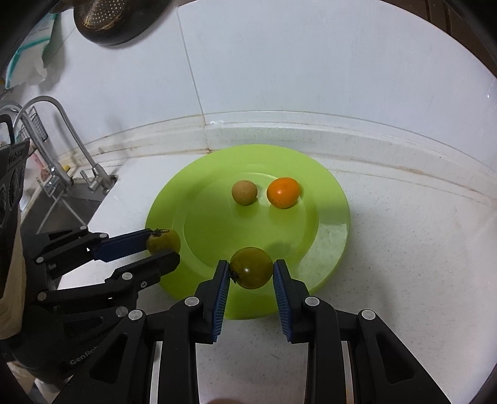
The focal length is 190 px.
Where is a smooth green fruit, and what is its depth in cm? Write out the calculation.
Pixel: (251, 265)
Edges: (251, 247), (251, 289)
Apparent size = 289 - 247 = 42 px
Physical size ~ 2.7 cm
Distance = focal length * physical size / apparent size = 190 * 2.7 / 42 = 12.2 cm
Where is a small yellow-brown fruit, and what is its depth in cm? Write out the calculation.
Pixel: (244, 191)
Edges: (231, 192), (257, 192)
Apparent size = 257 - 231 = 26 px
Physical size ~ 2.7 cm
Distance = focal length * physical size / apparent size = 190 * 2.7 / 26 = 19.7 cm
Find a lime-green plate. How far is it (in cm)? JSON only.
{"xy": [306, 235], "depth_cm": 17.6}
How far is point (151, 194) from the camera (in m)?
0.257
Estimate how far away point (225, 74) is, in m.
0.204
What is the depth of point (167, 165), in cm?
29.7
